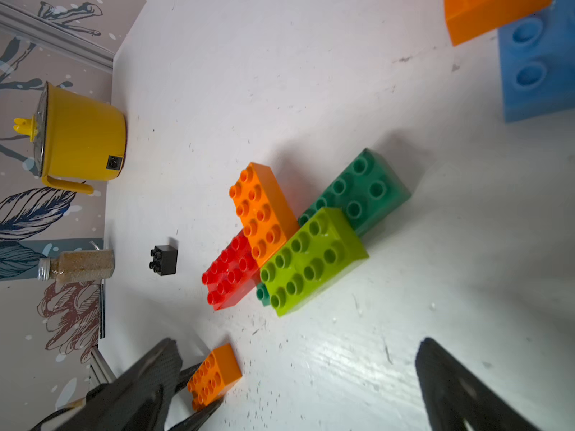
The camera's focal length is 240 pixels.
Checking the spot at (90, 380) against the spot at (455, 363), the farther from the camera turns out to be the spot at (90, 380).
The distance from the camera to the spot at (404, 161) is 13.8 cm.
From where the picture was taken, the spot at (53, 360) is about 62.0 cm away.
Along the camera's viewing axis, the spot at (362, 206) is 13.2 cm out.
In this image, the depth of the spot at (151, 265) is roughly 33.6 cm.
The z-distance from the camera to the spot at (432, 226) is 12.7 cm.
